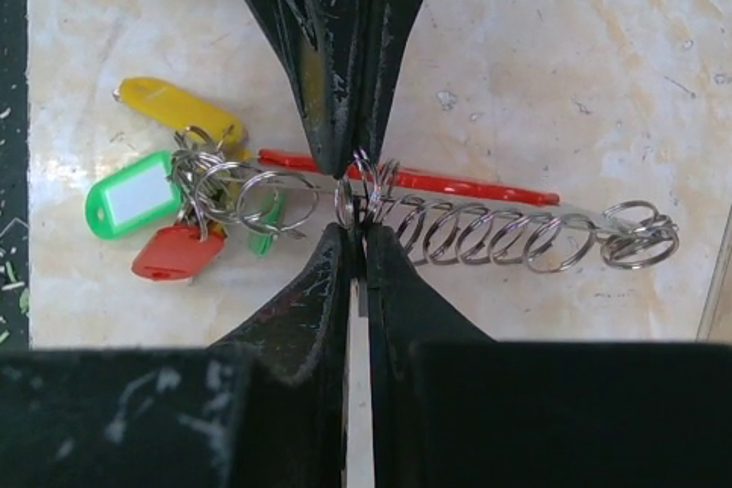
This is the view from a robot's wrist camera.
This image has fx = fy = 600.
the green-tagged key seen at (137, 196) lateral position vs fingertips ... left: 8.3 cm
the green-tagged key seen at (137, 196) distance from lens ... 21.0 cm
